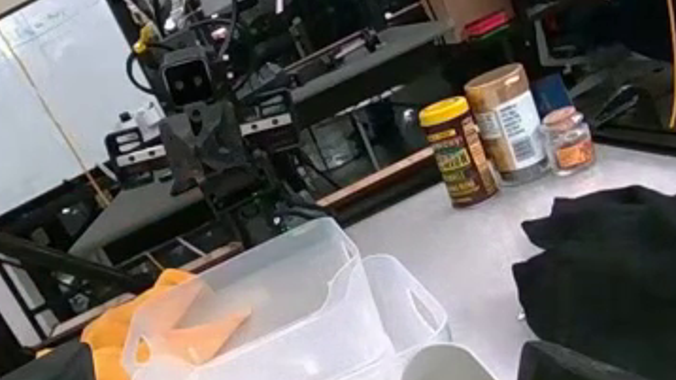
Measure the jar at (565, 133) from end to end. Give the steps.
True size ≈ 6.0 cm
Endpoints: (557, 110), (579, 168)
Size in pixels = √((579 - 557)² + (168 - 110)²) = 62 px
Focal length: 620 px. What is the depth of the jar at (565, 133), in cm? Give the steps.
Distance = focal length · true size / size in pixels = 620 · 6.0 / 62 = 60.0 cm
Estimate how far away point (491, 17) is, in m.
2.66
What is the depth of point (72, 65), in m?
2.12
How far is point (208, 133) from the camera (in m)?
0.53
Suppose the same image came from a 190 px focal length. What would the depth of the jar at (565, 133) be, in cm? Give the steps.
Distance = focal length · true size / size in pixels = 190 · 6.0 / 62 = 18.4 cm
